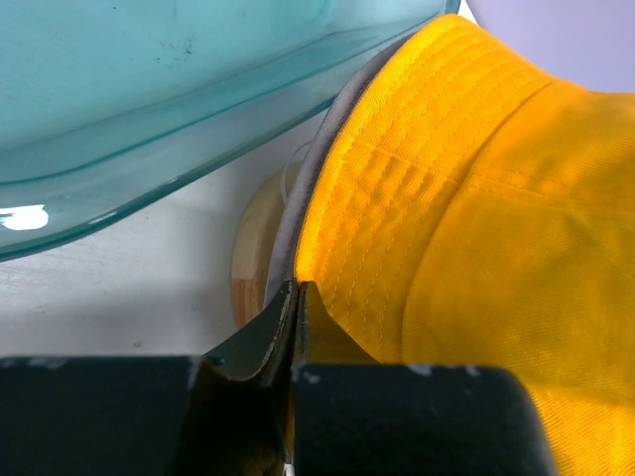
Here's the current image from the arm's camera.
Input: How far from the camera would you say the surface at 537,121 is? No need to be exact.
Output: 6 inches
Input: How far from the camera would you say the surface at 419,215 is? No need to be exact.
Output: 5 inches
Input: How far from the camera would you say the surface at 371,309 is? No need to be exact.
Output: 5 inches
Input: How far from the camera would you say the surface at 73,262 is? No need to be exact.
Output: 6 inches
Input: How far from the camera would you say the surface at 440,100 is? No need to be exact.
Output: 6 inches
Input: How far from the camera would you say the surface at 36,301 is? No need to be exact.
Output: 6 inches
